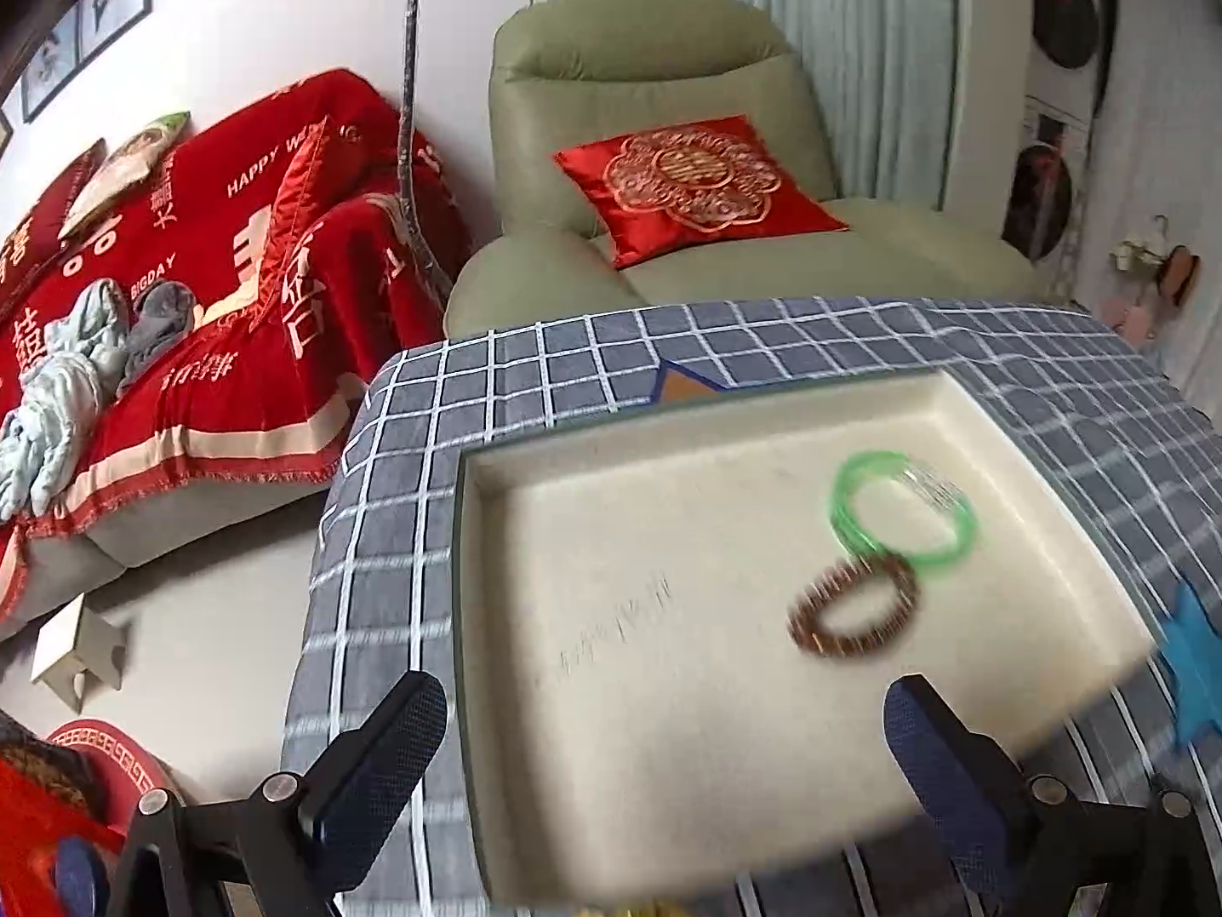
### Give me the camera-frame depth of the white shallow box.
Approx. 189 mm.

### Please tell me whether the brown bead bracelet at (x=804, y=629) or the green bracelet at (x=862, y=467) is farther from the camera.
The green bracelet.

